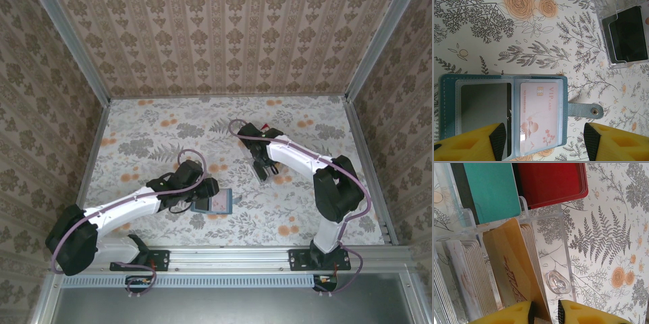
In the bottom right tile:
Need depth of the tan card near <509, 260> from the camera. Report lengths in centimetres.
9.6 cm
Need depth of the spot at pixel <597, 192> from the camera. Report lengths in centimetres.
24.8 cm
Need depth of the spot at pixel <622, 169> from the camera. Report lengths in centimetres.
27.7 cm
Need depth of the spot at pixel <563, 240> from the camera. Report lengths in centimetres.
21.8 cm
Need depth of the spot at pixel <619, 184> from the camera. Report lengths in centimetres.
27.6 cm
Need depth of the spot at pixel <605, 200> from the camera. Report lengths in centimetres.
25.9 cm
